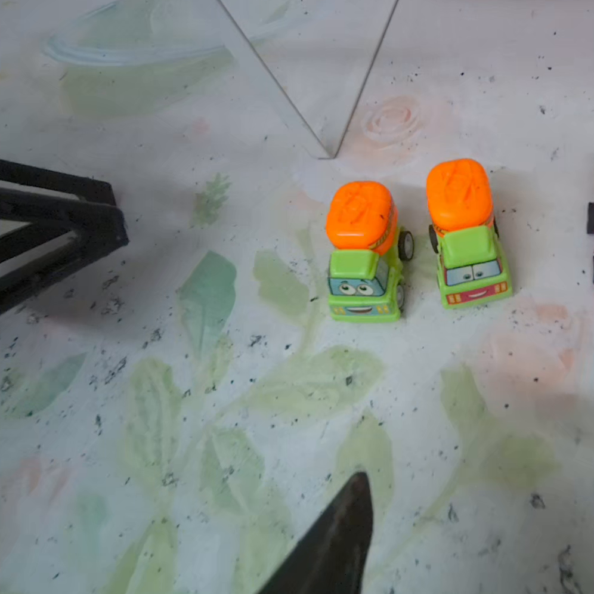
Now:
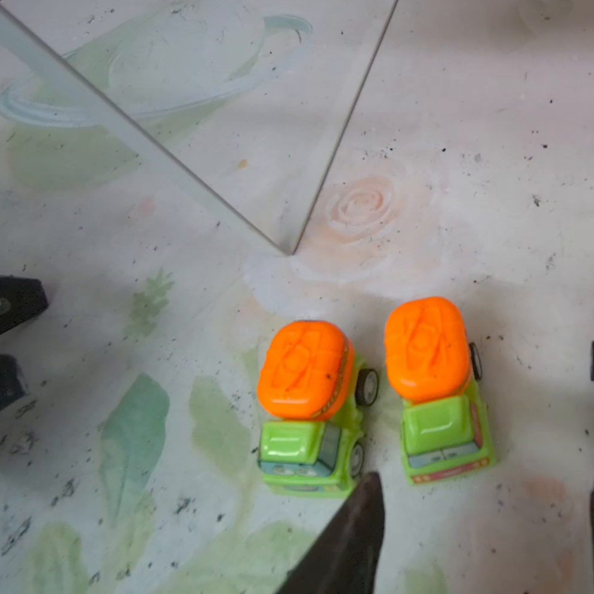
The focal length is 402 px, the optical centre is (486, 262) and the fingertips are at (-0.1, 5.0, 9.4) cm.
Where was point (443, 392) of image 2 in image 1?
[474, 221]
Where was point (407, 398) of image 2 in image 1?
[445, 227]
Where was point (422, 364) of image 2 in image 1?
[458, 199]
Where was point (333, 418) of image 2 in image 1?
[384, 255]
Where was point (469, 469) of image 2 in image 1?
[491, 293]
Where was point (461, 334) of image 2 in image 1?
[487, 182]
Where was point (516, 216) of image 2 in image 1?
[525, 122]
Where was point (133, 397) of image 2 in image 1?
[204, 268]
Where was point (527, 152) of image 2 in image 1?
[534, 73]
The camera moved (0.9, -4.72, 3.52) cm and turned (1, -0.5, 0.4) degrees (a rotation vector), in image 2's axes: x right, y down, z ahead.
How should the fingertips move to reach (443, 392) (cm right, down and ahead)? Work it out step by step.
In image 1: (474, 221)
Lens distortion: small
Without the rotation = (474, 221) rotated by (-1, 0.5, -0.4) degrees = (477, 228)
Disparity in y = 228 − 392 = -164 px
Pixels from centre = 228 − 262 = -34 px
Depth = (focal length × move down − pixels from centre × move ahead) / disparity = (402 × (-4.72) − (-34) × 3.52) / (-164) = (-1897.44 − (-119.68)) / (-164) = -1777.76 / (-164) = 10.8 cm
Right of the camera ≈ -1.2 cm
Down from the camera ≈ 3.3 cm
From the fingertips = (right, down, depth) − fingertips = (-1.2, 3.3, 10.8) − (-0.1, 5.0, 9.4) = (-1.1, -1.7, 1.4) cm
Between the fingers? no
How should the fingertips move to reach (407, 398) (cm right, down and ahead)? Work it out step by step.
In image 1: (445, 227)
Lens distortion: small
Without the rotation = (445, 227) rotated by (-1, 0.5, -0.4) degrees = (448, 234)
Disparity in y = 234 − 398 = -164 px
Pixels from centre = 234 − 262 = -28 px
Depth = (focal length × move down − pixels from centre × move ahead) / disparity = (402 × (-4.72) − (-28) × 3.52) / (-164) = (-1897.44 − (-98.56)) / (-164) = -1798.88 / (-164) = 11.0 cm
Right of the camera ≈ -2.2 cm
Down from the camera ≈ 3.4 cm
From the fingertips = (right, down, depth) − fingertips = (-2.2, 3.4, 11.0) − (-0.1, 5.0, 9.4) = (-2.1, -1.6, 1.6) cm
Between the fingers? no
